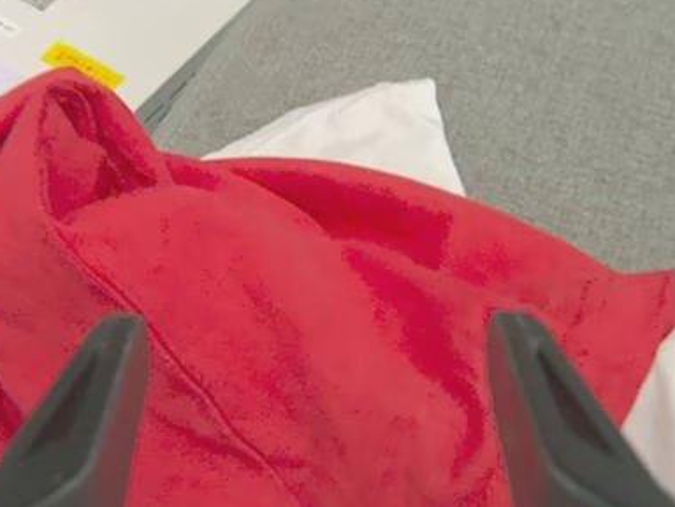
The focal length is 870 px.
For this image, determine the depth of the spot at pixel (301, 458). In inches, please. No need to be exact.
roughly 7in
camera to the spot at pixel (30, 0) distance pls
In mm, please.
roughly 606mm
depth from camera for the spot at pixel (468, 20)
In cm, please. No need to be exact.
roughly 34cm
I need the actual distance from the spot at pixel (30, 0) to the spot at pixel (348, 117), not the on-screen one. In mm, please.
roughly 411mm
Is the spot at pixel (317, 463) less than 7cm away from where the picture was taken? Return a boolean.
false
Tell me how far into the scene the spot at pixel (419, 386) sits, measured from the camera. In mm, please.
roughly 171mm
